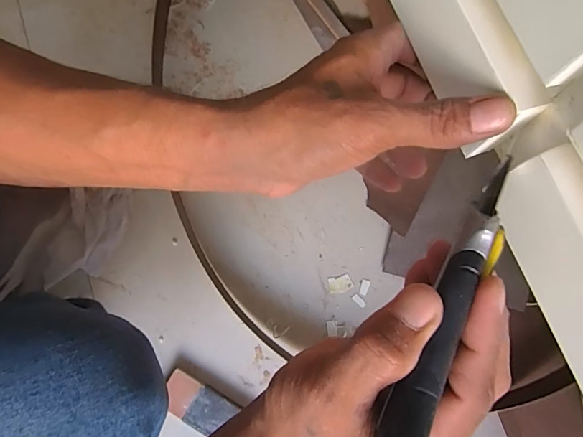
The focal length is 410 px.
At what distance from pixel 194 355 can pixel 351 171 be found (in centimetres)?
35.8

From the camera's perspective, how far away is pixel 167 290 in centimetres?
59.9

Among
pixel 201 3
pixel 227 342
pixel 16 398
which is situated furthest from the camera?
pixel 201 3

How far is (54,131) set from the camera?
225 millimetres

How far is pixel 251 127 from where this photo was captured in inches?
8.16

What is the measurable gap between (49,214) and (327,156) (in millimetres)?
515

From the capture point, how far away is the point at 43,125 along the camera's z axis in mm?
224

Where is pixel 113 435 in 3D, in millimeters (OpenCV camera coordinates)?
(-91, 111, 208)

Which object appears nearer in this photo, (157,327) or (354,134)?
(354,134)

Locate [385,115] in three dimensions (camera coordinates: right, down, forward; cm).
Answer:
(4.6, -4.9, 19.6)

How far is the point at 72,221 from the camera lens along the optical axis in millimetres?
599

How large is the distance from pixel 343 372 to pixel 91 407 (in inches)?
5.07

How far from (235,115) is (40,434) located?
174 millimetres

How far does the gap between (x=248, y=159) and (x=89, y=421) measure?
0.499 feet

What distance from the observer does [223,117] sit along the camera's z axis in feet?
0.689

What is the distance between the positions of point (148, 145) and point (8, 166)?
0.312ft

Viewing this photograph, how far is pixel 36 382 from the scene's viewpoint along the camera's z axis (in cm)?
18.9

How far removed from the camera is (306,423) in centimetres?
18.3

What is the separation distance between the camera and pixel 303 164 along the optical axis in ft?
0.682

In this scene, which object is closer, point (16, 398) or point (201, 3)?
point (16, 398)

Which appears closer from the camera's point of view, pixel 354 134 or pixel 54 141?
pixel 354 134

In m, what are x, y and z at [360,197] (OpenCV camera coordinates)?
(0.107, -0.032, 0.633)

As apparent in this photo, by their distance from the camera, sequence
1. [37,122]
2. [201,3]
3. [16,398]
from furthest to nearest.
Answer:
[201,3] > [37,122] > [16,398]
